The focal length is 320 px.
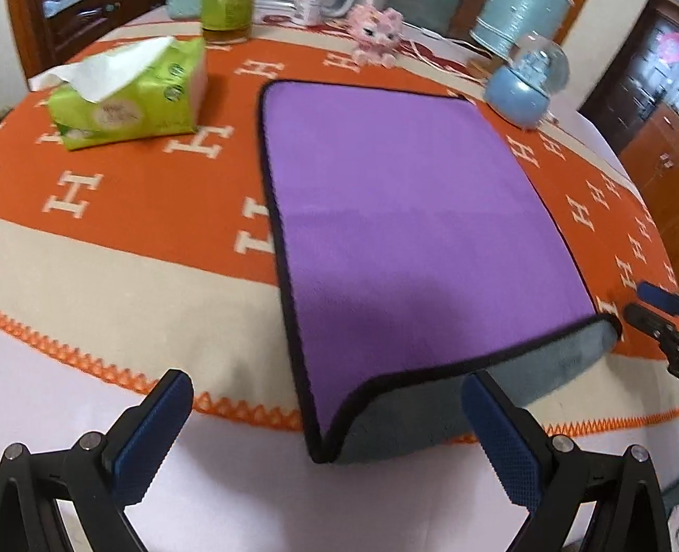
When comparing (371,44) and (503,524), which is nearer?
(503,524)

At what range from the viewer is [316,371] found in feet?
0.543

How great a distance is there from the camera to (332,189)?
0.228m

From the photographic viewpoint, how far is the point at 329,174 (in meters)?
0.235

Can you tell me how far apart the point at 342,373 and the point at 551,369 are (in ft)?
0.493

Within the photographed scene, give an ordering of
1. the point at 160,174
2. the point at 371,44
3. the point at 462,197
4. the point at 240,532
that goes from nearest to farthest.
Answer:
the point at 240,532, the point at 160,174, the point at 462,197, the point at 371,44

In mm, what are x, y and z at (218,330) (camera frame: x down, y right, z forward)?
(30, -67, 167)

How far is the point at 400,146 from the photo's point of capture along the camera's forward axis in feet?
0.898

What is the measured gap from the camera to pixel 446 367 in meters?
0.177

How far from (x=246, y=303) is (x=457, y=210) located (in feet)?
0.595

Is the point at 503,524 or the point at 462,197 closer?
the point at 503,524

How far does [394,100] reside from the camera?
1.036 feet

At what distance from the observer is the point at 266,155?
0.231 meters

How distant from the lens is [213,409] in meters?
0.147

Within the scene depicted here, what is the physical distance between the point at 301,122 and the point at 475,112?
0.241m

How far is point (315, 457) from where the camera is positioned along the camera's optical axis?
0.135 metres

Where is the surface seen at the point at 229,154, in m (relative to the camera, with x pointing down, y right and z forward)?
(-0.097, -0.086, 0.232)

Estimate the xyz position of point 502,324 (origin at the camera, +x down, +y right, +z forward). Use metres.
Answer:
(0.034, 0.117, 0.208)

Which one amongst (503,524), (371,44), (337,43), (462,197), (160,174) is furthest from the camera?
(337,43)

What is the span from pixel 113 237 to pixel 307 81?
245 millimetres

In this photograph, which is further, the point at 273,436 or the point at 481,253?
the point at 481,253

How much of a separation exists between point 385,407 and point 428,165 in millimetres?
212

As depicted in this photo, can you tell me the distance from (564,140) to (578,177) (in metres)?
0.121
